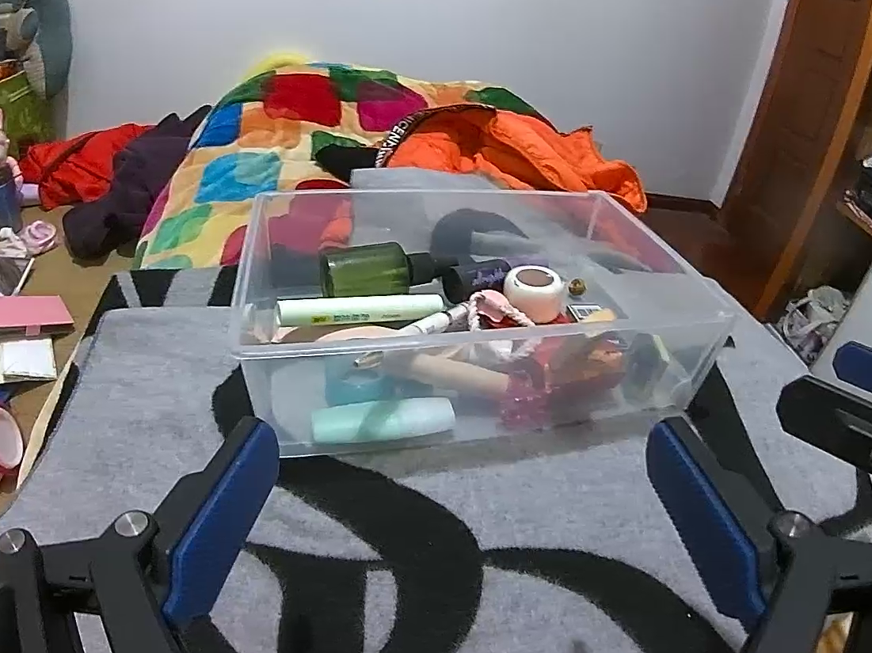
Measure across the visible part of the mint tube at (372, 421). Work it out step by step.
Real span: about 6.7 cm
Edge pixels: (311, 429), (454, 412)
Span in pixels = sqrt((454 - 311)^2 + (429 - 412)^2) = 144 px
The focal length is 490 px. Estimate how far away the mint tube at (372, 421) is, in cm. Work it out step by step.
Depth = focal length * real span / span in pixels = 490 * 6.7 / 144 = 22.8 cm
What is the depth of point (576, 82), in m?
1.89
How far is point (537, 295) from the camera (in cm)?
31.2
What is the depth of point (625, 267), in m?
0.34
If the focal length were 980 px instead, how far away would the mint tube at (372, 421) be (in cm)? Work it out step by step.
Depth = focal length * real span / span in pixels = 980 * 6.7 / 144 = 45.6 cm
